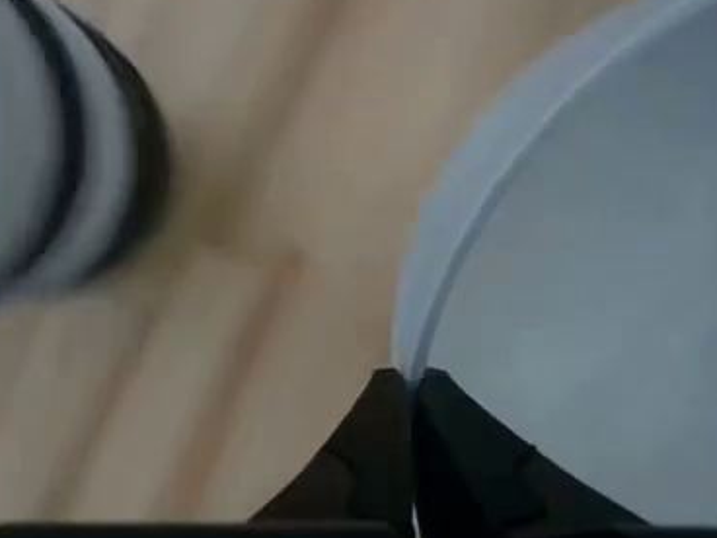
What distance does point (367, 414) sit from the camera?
8.5 cm

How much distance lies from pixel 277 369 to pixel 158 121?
0.174 meters

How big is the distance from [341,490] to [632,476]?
119 millimetres

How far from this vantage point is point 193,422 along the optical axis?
1.288 ft

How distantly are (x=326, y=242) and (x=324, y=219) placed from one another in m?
0.015

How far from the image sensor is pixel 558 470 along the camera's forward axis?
0.225 feet

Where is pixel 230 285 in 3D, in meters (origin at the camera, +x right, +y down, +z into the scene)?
(-0.080, 0.011, 0.397)

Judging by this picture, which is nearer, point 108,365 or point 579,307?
point 579,307

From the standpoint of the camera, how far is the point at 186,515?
0.389m

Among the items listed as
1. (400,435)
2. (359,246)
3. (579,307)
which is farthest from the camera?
(359,246)

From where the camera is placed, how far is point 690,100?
0.130m

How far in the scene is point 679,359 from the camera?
155 millimetres

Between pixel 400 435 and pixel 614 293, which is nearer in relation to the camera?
pixel 400 435

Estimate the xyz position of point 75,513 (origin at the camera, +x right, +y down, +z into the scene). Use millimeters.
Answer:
(-180, 155, 392)

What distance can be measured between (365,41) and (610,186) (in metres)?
0.298

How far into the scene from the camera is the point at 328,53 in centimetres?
40.3

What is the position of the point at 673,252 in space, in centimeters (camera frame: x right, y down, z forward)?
(7.4, -0.4, 14.8)

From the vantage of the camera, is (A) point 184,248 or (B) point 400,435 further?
(A) point 184,248

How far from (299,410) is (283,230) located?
112 millimetres

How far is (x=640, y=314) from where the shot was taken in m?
0.152

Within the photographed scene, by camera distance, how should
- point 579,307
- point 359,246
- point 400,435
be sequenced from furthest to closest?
point 359,246 > point 579,307 > point 400,435

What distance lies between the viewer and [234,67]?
1.327 ft
